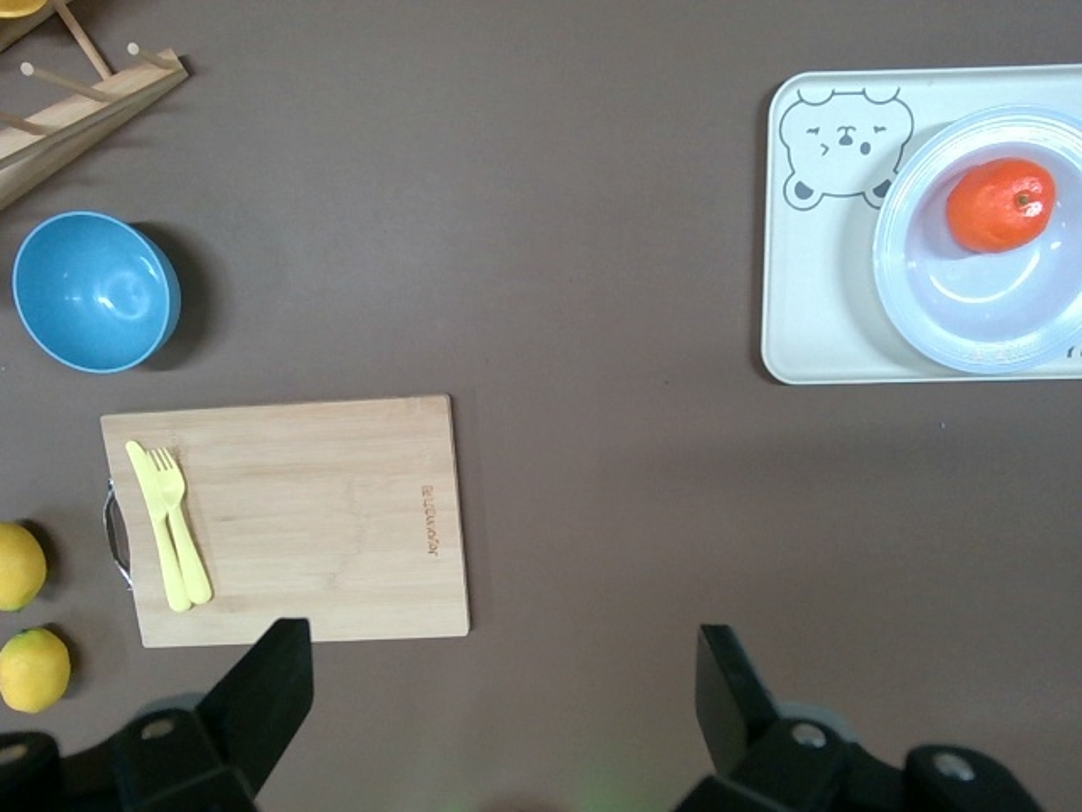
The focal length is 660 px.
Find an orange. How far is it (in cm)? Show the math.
Position in the image: (1001, 203)
Edges: (1000, 159), (1000, 251)
Size in the image = 251 - 159 = 92 px
Physical size ≈ 7.3 cm
Distance from the camera = focal length * physical size / size in the image = 660 * 7.3 / 92 = 52.4 cm
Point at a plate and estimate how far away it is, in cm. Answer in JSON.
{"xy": [947, 322], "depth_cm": 59.1}
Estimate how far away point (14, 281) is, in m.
0.547
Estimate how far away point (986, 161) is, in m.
0.560
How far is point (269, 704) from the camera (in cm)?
12.8
